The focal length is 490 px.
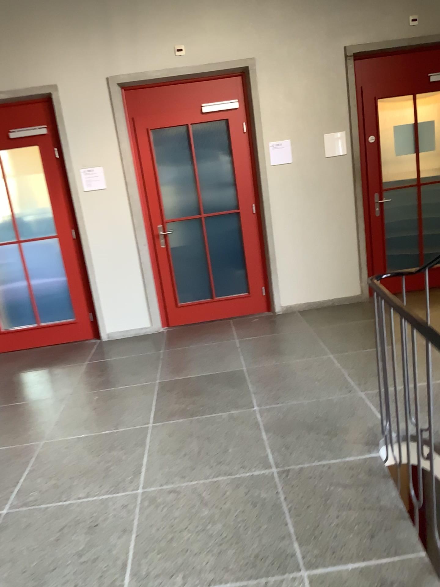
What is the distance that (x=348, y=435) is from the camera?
272 centimetres

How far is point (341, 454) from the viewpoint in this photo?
256 centimetres

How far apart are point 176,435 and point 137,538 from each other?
85 centimetres

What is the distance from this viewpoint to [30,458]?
9.60 feet

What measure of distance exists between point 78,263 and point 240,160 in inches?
75.0

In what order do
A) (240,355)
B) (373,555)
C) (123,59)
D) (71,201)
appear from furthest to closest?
(71,201) > (123,59) > (240,355) > (373,555)

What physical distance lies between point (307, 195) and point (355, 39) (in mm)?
1485

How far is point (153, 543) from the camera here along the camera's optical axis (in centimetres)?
211

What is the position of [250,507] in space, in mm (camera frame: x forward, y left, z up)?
(2260, -134, -993)

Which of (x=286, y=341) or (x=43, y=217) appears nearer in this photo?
(x=286, y=341)

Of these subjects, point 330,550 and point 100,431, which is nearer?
point 330,550

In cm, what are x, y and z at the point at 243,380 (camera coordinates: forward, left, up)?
(362, -16, -66)

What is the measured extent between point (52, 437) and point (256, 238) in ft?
8.88

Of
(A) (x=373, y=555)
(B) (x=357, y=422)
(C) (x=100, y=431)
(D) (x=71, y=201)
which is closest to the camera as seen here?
(A) (x=373, y=555)

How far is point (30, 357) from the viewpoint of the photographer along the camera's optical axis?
471 cm

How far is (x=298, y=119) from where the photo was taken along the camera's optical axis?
471 cm

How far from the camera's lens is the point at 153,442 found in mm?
2920

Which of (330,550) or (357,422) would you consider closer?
(330,550)

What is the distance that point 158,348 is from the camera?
4.52m

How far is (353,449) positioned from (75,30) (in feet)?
13.7

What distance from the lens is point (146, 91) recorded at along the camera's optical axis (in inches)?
182

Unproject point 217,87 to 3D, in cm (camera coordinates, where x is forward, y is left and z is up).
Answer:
(465, 3, 194)

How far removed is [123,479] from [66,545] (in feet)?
1.57
